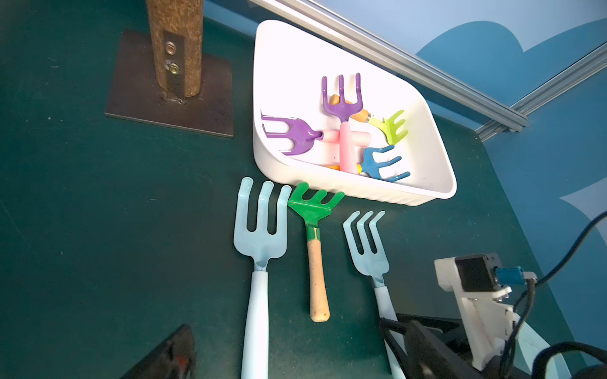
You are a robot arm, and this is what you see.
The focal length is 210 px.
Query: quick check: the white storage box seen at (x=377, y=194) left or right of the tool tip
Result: Right.
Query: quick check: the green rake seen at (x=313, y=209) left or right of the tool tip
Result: Right.
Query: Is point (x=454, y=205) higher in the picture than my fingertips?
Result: Yes.
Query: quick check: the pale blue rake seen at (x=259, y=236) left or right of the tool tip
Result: Left.
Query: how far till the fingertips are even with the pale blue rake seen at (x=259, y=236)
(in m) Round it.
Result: Approximately 0.15 meters.
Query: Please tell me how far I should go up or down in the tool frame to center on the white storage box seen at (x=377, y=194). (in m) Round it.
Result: Down: 0.05 meters.
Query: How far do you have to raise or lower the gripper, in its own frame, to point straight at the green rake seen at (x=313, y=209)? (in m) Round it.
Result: Down: 0.06 meters.
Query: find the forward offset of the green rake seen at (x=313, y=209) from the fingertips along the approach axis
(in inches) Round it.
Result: Approximately 8 inches.
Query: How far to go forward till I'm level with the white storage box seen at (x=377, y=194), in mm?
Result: Approximately 231 millimeters.
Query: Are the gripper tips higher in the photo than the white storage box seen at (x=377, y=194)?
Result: No.
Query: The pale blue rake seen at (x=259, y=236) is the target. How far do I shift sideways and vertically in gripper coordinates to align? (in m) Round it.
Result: Left: 0.05 meters, then down: 0.06 meters.
